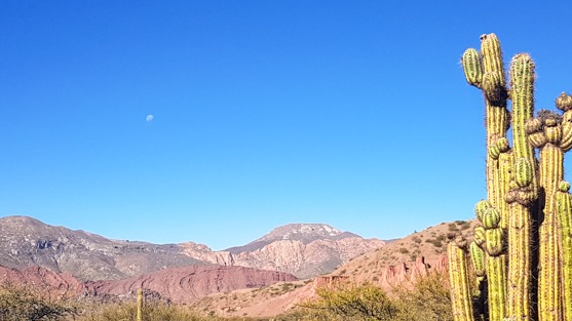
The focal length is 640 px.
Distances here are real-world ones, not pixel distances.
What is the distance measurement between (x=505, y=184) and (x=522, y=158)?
0.77 m

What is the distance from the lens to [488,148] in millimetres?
9838

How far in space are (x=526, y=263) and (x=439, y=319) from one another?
4160 millimetres

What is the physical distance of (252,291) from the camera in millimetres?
67998

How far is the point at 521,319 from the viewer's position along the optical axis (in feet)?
27.3

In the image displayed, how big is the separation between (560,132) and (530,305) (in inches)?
92.5

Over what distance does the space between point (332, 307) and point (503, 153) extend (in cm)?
516

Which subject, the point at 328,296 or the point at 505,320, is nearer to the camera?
the point at 505,320

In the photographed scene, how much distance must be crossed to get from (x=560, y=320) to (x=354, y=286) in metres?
5.87

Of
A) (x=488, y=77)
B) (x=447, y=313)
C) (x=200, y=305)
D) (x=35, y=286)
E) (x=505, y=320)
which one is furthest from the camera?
(x=200, y=305)

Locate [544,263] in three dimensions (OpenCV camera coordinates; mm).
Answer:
(3369, 1339, 8229)

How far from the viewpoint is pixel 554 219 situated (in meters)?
8.28

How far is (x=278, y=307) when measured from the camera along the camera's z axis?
187 ft

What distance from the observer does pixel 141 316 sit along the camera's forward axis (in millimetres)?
25319

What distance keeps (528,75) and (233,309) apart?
2174 inches

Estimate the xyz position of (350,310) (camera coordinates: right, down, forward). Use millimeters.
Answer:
(1305, 3024, 12710)

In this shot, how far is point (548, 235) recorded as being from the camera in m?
8.27

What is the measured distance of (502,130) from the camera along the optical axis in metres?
9.79

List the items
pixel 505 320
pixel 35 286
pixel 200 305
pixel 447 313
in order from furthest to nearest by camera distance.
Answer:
pixel 200 305 → pixel 35 286 → pixel 447 313 → pixel 505 320

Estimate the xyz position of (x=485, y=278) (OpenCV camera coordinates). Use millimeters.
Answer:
(2984, 1771, 9461)

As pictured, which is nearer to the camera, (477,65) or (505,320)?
(505,320)

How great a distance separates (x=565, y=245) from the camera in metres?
8.23

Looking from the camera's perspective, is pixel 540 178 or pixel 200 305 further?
pixel 200 305
